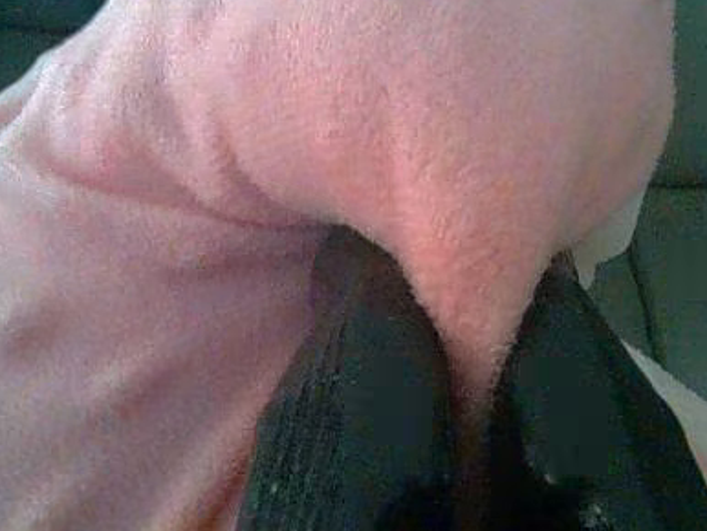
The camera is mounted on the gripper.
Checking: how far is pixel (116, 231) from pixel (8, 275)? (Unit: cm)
1.7 cm
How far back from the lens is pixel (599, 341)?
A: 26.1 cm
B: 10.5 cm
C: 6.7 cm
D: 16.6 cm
C
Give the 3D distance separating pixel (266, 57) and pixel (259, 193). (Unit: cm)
1.9 cm
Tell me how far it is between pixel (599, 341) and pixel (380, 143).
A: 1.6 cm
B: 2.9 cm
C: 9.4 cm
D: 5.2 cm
B
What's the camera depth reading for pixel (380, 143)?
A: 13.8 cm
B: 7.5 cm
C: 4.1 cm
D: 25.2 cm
B
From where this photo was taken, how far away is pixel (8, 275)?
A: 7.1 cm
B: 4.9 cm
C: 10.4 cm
C
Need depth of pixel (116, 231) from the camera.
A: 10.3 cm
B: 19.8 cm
A
